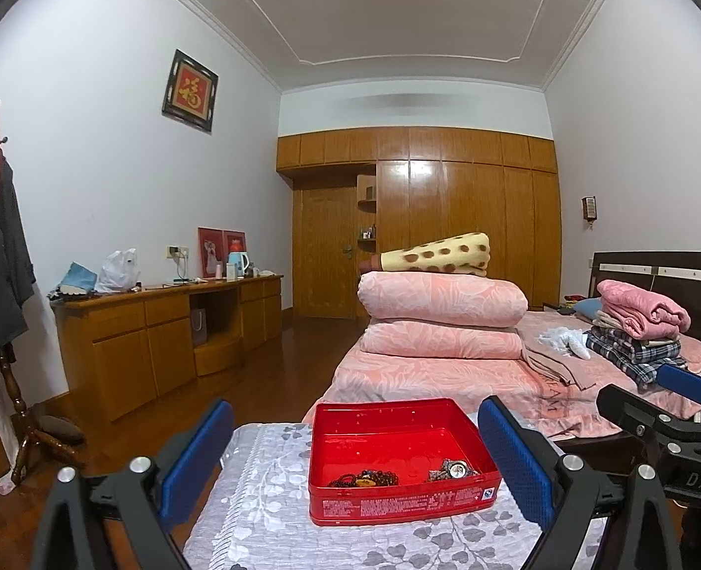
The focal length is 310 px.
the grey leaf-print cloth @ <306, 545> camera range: 24.9 centimetres
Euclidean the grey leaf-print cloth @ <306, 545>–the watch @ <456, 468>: 24.0 centimetres
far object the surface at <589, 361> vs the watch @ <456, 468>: The surface at <589, 361>
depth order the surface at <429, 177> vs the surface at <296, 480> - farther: The surface at <429, 177>
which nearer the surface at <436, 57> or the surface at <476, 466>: The surface at <476, 466>
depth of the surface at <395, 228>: 353.0 centimetres
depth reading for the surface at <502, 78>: 297.6 centimetres
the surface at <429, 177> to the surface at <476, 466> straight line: 348.3 centimetres
